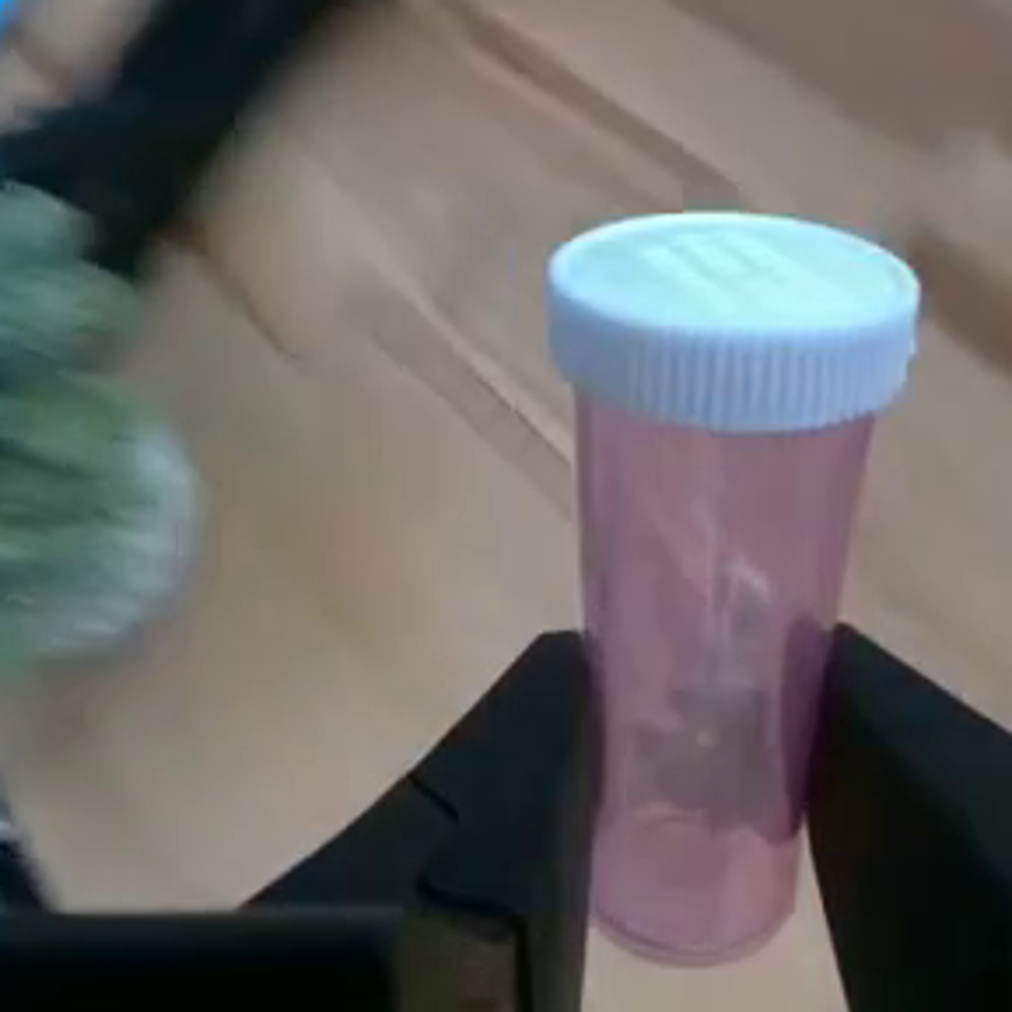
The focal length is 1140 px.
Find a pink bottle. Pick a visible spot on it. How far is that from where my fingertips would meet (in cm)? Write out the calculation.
Where the fingertips would meet: pixel (704, 673), depth ≈ 10.9 cm
Pink bottle: pixel (719, 565), depth ≈ 8.6 cm
Forward = object depth - fingertip depth = 8.6 - 10.9 = -2.3 cm
Right of the fingertips ≈ -0.1 cm
Down from the fingertips ≈ -1.2 cm
Distance = sqrt(forward^2 + right^2 + down^2) = sqrt((-2.3)^2 + (-0.1)^2 + (-1.2)^2) = 2.6 cm
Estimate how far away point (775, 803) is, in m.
0.100
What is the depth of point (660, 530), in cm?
8.5
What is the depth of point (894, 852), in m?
0.078
